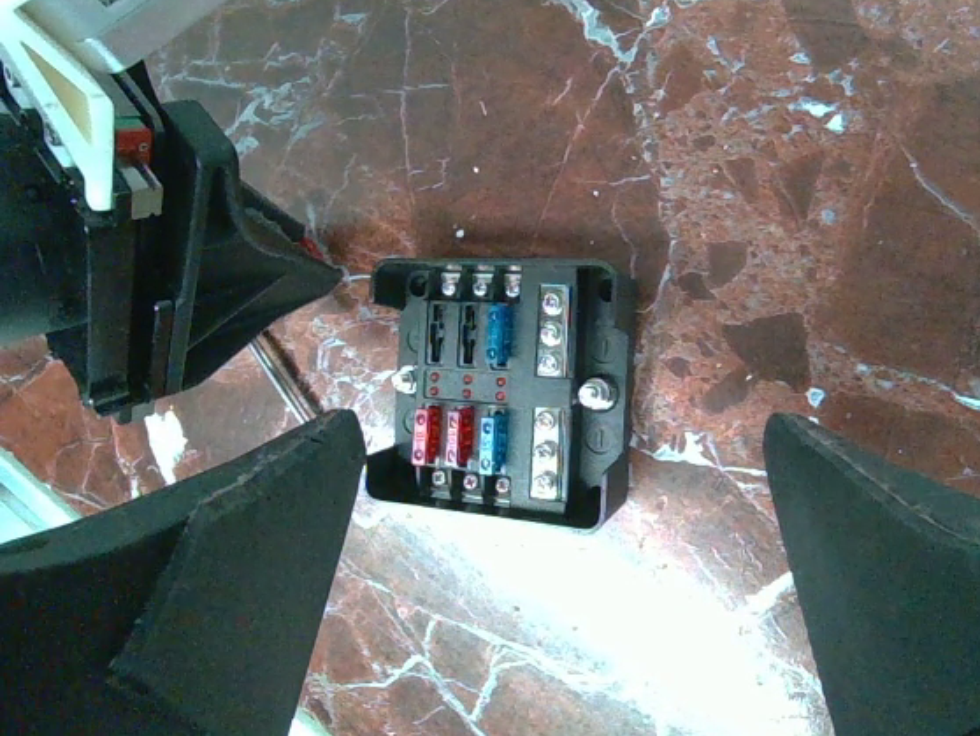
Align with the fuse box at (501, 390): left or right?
Left, that's it.

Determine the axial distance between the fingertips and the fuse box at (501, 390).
Around 5.3 centimetres forward.

